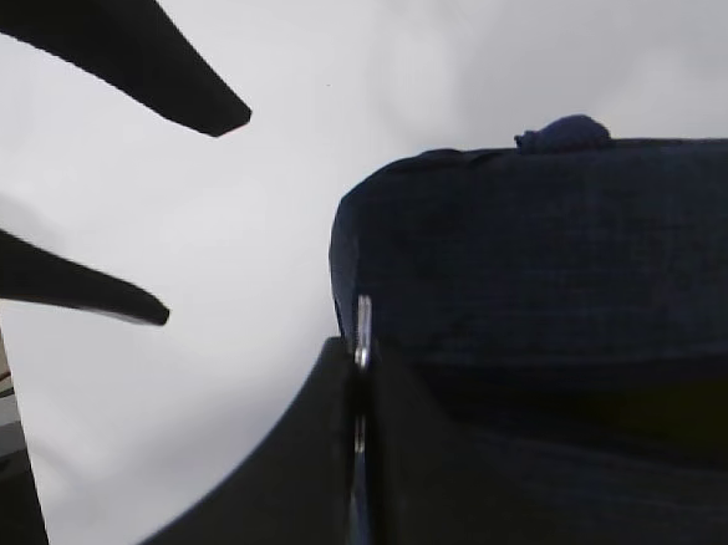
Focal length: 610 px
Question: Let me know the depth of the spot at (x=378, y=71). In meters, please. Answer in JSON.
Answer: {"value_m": 0.377}

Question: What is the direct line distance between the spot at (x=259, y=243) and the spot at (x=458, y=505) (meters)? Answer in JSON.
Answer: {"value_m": 0.305}

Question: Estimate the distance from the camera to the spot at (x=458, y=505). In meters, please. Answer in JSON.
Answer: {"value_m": 0.067}

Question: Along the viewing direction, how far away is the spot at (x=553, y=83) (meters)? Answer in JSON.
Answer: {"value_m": 0.361}

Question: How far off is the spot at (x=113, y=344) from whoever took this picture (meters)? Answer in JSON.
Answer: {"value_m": 0.358}

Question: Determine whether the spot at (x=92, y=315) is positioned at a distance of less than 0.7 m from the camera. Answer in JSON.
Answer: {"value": true}

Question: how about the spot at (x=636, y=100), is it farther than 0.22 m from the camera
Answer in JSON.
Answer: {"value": true}

